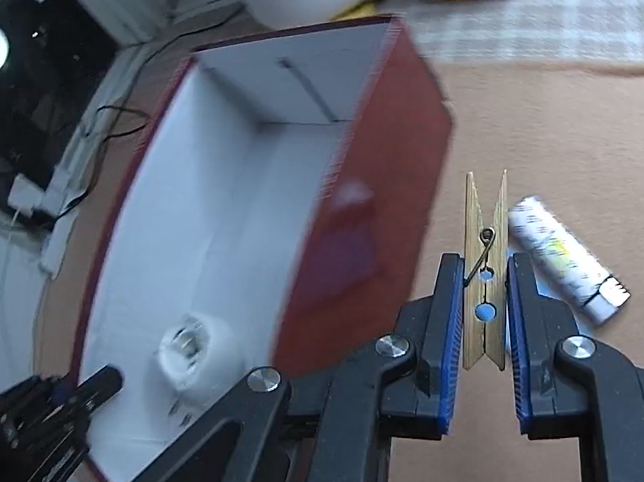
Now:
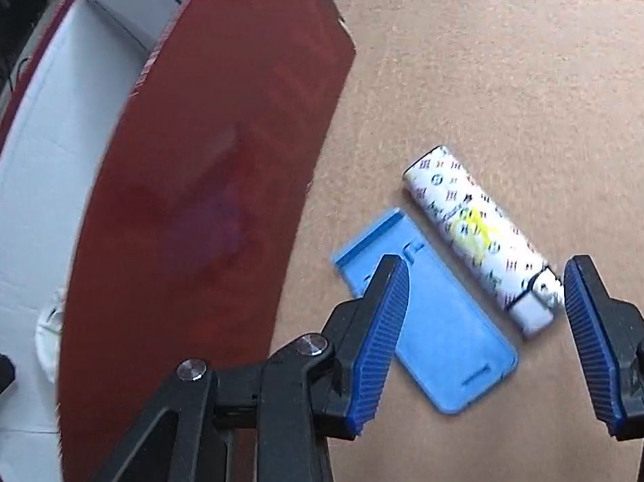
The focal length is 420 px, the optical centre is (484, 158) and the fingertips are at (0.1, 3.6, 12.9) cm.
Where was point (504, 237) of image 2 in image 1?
[580, 257]
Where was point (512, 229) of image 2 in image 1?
[586, 251]
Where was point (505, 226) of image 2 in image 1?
[580, 249]
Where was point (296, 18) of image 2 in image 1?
[417, 102]
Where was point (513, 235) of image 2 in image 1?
[586, 255]
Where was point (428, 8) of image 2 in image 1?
[507, 88]
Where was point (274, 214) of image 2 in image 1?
[401, 249]
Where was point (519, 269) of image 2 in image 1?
[591, 278]
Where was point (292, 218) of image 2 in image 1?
[415, 251]
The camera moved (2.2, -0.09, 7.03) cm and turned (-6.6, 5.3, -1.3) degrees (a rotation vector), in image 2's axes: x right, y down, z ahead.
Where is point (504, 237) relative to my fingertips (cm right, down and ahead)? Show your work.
Same point in image 1: (580, 257)
Lens distortion: too large to triangulate
Depth ≈ 15.3 cm
Right of the camera = (x - centre x) × depth / focal length = (504 - 484) × 15.3 / 420 = 0.7 cm
Down from the camera = (y - centre y) × depth / focal length = (237 - 158) × 15.3 / 420 = 2.9 cm
From the fingertips = (right, down, depth) - fingertips = (0.7, 2.9, 15.3) - (0.1, 3.6, 12.9) = (0.6, -0.7, 2.4) cm
Between the fingers? no
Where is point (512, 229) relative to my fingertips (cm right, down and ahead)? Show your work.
Same point in image 1: (586, 251)
Lens distortion: too large to triangulate
Depth ≈ 15.5 cm
Right of the camera = (x - centre x) × depth / focal length = (512 - 484) × 15.5 / 420 = 1.0 cm
Down from the camera = (y - centre y) × depth / focal length = (229 - 158) × 15.5 / 420 = 2.6 cm
From the fingertips = (right, down, depth) - fingertips = (1.0, 2.6, 15.5) - (0.1, 3.6, 12.9) = (0.9, -1.0, 2.6) cm
Between the fingers? no
